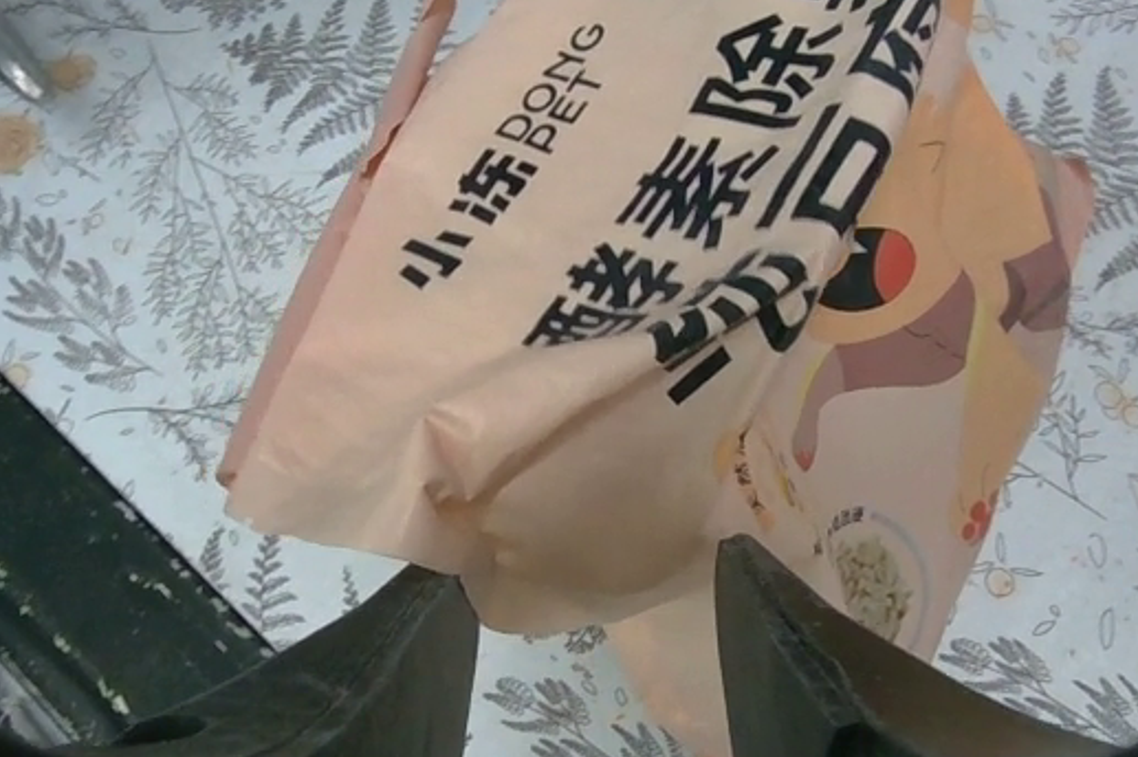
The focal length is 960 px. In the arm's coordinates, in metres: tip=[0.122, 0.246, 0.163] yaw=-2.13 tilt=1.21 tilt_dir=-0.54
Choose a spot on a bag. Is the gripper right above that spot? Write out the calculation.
Bag: at (674, 317)
Going straight down, the gripper lands at: (598, 556)
Gap right in the picture: about 0.013 m
Gap up in the picture: about 0.030 m
Picture right, in the arm's axes = (cos(yaw), sin(yaw)) = (cos(-2.13), sin(-2.13)) = (-0.531, -0.848)
Picture up, in the arm's axes = (-sin(yaw), cos(yaw)) = (0.848, -0.531)
Move = gap right * picture right + gap up * picture up = 0.013 * (-0.531, -0.848) + 0.030 * (0.848, -0.531) = (0.019, -0.027) m
New position = tip + move = (0.122, 0.246) + (0.019, -0.027) = (0.141, 0.219) m
Length of the move = sqrt(0.019^2 + (-0.027)^2) = 0.033 m
Lined up (within 0.02 m)? 0.033 >= 0.02, so no
